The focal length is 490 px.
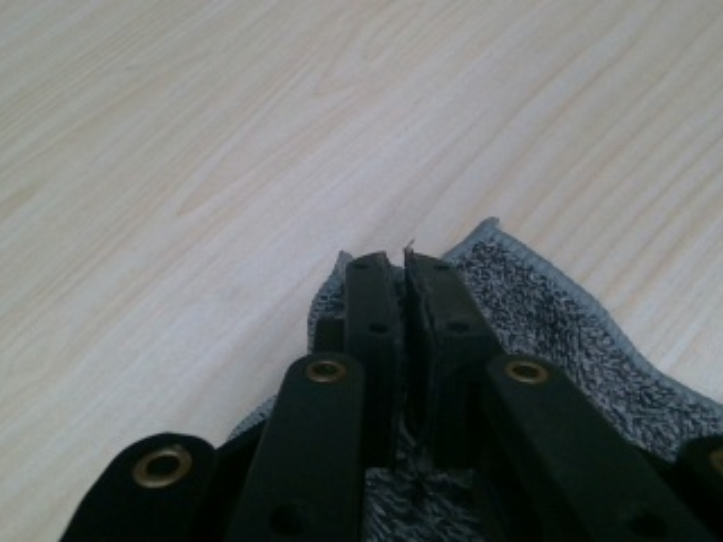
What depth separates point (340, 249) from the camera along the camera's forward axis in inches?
7.08

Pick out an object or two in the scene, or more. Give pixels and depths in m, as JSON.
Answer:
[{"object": "towel", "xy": [579, 339], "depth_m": 0.154}]

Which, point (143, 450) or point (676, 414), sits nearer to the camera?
point (143, 450)

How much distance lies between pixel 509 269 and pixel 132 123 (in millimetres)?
165

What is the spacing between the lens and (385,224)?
0.595ft

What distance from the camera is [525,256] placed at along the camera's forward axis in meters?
0.169

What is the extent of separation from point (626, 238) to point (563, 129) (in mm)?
47

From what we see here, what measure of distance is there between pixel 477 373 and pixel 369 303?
0.080 ft

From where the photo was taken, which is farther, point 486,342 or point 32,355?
point 32,355

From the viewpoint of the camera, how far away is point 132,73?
0.214 m

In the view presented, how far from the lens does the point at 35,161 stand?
20.5cm

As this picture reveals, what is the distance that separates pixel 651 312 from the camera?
16.4cm

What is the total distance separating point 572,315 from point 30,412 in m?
0.190

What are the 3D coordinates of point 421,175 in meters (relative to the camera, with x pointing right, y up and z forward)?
(0.023, 0.036, 0.186)

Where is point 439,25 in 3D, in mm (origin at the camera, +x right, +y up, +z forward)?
(33, 103, 206)

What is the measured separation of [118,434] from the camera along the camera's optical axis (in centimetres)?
16.8

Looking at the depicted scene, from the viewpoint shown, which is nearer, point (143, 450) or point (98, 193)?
point (143, 450)

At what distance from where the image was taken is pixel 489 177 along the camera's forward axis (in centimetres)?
18.3
